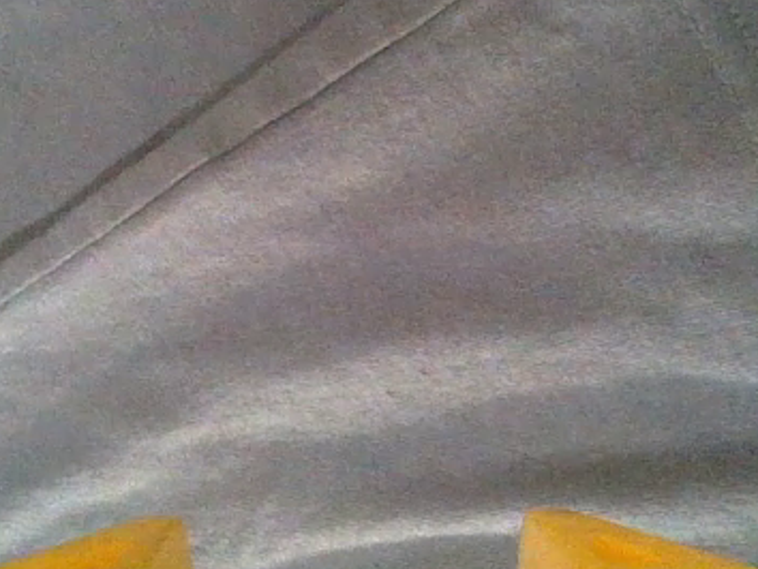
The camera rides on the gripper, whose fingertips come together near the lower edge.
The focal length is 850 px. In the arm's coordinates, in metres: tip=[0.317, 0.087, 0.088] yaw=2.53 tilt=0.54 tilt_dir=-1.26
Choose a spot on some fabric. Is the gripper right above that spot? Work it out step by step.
Fabric: pixel (604, 206)
Going straight down, the gripper lands at: (525, 372)
Offset right in the picture ≈ 0.013 m
Offset up in the picture ≈ 0.031 m
Picture right, in the arm's axes = (cos(yaw), sin(yaw)) = (cos(2.53), sin(2.53)) = (-0.819, 0.574)
Picture up, in the arm's axes = (-sin(yaw), cos(yaw)) = (-0.574, -0.819)
Move = offset right × picture right + offset up × picture up = 0.013 × (-0.819, 0.574) + 0.031 × (-0.574, -0.819) = (-0.028, -0.018) m
Target = tip + move = (0.317, 0.087) + (-0.028, -0.018) = (0.289, 0.069) m
Length of the move = √((-0.028)² + (-0.018)²) = 0.033 m
Lined up (within 0.02 m)? 0.033 ≥ 0.02, so no
